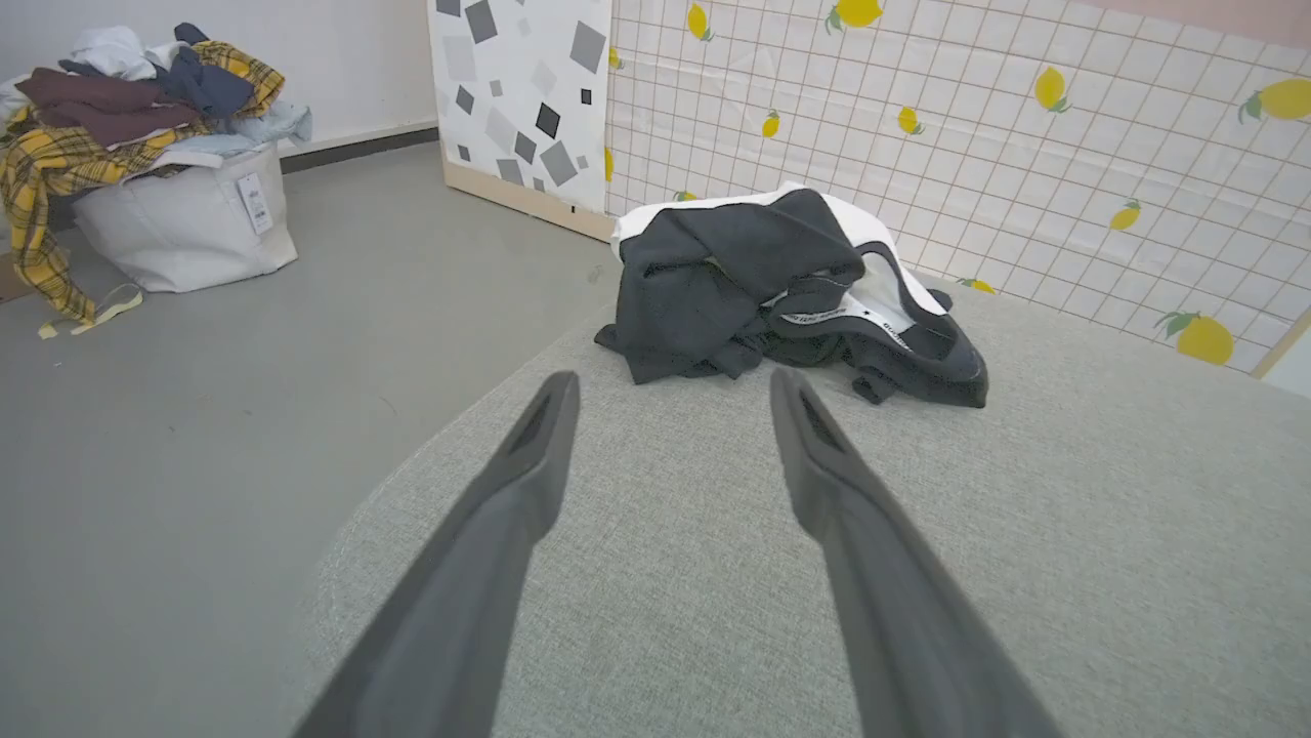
- In this image, is the laundry bag narrower than 38 cm? Answer yes or no.
- yes
- What's the physical length of the laundry bag?
- approximately 37.8 cm
